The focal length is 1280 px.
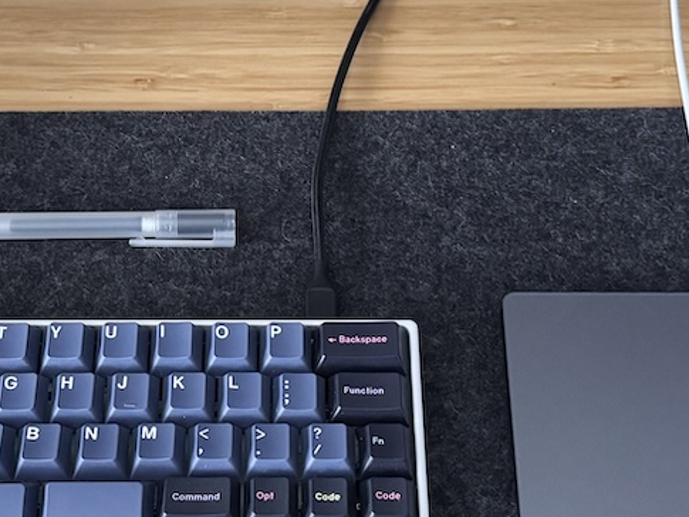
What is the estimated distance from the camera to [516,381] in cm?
54

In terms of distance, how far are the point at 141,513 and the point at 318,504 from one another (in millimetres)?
67

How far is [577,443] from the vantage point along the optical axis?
0.53m

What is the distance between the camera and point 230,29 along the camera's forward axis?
63cm

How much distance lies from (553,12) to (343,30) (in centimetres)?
11

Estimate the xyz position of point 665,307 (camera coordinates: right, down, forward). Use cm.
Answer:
(14, 2, 55)

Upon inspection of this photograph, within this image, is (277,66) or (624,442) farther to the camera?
(277,66)

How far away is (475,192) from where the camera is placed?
1.93ft

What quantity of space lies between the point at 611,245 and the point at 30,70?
11.4 inches

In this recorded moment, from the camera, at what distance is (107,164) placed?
59 centimetres

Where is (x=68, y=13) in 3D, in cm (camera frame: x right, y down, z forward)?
(-14, -12, 64)

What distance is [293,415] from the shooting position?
0.51 meters

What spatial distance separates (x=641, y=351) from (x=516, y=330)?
0.05 metres

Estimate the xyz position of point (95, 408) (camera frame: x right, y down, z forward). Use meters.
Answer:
(-0.10, 0.06, 0.51)

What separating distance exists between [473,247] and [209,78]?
155 mm

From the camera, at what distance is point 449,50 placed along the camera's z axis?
2.06 ft

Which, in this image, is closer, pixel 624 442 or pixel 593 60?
pixel 624 442

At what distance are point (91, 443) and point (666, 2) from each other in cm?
36

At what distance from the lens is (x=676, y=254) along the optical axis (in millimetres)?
573

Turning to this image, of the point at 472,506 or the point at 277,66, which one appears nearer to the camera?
the point at 472,506

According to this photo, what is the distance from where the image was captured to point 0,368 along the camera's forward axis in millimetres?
515
